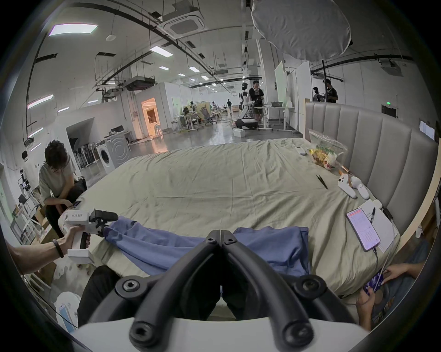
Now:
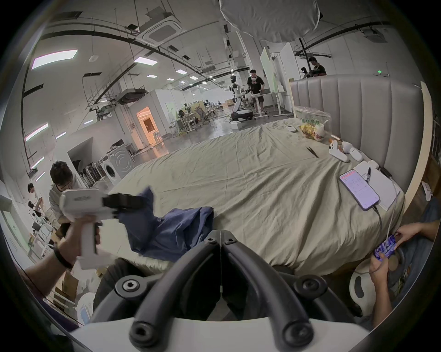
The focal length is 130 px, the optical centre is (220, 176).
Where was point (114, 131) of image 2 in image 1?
[117, 115]
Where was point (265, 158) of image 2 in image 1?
[275, 180]
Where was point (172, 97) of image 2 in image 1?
[180, 92]
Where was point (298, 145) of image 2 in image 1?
[307, 171]
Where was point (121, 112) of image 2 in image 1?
[127, 98]
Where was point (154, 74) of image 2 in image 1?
[167, 66]
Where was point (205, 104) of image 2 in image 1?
[211, 105]
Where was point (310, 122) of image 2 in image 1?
[324, 150]
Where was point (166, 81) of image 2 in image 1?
[176, 76]
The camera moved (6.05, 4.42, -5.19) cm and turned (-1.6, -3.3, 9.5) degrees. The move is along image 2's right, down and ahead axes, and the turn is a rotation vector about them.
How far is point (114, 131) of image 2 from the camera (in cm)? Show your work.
In image 1: (117, 115)
Lens distortion: too large to triangulate
Depth ~ 558.3 cm
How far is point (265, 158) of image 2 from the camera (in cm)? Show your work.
In image 1: (275, 180)
Lens distortion: small
With the camera's turn undone = (275, 180) rotated by (1.6, 3.3, -9.5) degrees = (284, 166)
Parallax in x = 284 - 265 = 19 px
Pixels from centre = 284 - 220 = 64 px
Depth = (focal length * move right - pixels from centre * move ahead) / parallax = (130 * 6.05 - 64 * (-5.19)) / 19 = (786.5 - (-332.16)) / 19 = 1118.66 / 19 = 58.9 cm
